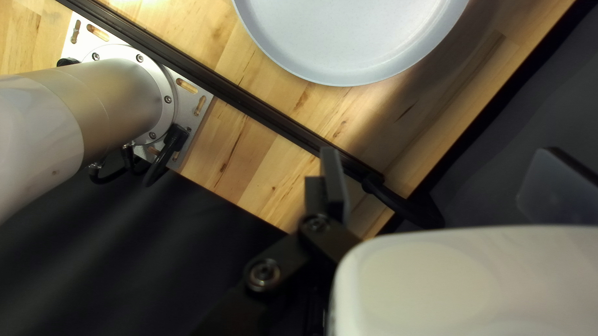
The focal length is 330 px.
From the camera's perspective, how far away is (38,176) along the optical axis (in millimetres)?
243

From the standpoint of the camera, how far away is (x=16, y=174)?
0.735 feet

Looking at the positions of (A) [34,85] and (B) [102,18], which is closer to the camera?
(A) [34,85]

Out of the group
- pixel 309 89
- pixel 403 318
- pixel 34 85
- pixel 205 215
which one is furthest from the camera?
pixel 205 215

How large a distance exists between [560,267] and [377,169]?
365 mm

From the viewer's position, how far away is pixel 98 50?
397 millimetres

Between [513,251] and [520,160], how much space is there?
358 millimetres

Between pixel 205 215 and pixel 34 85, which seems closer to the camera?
pixel 34 85

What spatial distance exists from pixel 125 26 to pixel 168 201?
235mm

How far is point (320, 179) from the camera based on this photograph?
12.9cm

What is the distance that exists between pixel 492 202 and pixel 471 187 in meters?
0.031

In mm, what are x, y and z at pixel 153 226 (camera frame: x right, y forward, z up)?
(-196, 454, -84)

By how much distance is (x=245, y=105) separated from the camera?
39.3 cm

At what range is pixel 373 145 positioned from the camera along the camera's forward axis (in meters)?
0.416

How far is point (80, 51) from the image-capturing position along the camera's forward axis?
403mm

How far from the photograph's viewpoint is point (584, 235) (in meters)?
0.076

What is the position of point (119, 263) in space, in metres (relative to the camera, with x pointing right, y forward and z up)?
(-0.219, 0.409, -0.121)

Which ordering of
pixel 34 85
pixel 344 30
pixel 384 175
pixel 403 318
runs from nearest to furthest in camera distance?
pixel 403 318, pixel 34 85, pixel 344 30, pixel 384 175

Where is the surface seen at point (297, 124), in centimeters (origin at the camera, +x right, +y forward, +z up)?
(0.2, 41.2, 5.1)

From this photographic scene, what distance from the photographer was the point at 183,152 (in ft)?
1.456

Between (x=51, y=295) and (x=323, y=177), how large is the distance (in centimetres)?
39.1

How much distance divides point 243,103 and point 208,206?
0.576 ft
